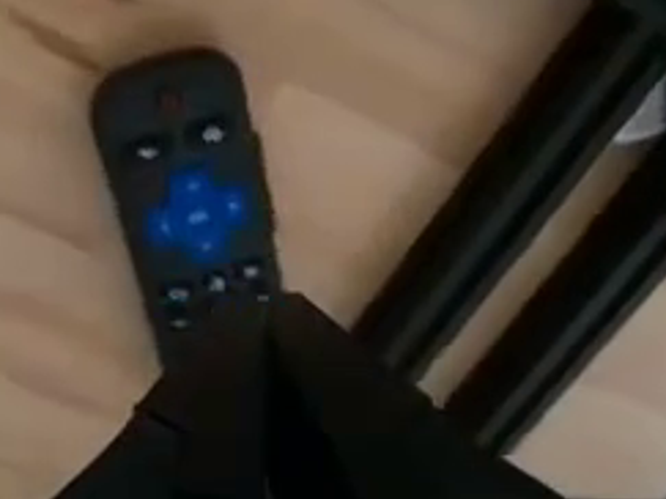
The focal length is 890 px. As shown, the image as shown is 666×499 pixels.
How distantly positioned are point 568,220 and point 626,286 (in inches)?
1.33

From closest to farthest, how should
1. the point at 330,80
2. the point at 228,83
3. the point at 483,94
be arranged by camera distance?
the point at 228,83, the point at 330,80, the point at 483,94

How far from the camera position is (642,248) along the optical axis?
0.306m

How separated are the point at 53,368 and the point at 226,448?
8.65 inches

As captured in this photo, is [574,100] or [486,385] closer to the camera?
[574,100]

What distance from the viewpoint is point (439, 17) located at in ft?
0.849

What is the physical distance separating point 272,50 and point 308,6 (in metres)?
0.015

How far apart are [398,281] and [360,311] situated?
0.016 m

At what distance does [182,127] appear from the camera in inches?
9.07

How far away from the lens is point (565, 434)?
0.351 m

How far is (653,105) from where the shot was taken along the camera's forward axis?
0.281 meters

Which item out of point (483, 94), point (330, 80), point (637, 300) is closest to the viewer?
point (330, 80)

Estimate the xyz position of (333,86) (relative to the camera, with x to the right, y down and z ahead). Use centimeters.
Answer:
(-0.1, -4.7, 25.8)

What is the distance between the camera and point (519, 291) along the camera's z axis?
1.009 ft

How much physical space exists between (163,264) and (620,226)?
0.484 ft

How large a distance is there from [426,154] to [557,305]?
71mm

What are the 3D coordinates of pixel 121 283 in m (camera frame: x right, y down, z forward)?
(-0.064, 0.011, 0.266)

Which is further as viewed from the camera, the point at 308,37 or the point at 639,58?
the point at 639,58

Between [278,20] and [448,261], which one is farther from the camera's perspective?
[448,261]

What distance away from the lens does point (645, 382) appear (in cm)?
35.1

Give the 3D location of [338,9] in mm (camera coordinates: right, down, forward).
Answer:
(1, -66, 247)

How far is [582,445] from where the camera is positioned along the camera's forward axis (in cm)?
35.7

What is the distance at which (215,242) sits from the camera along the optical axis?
0.812ft
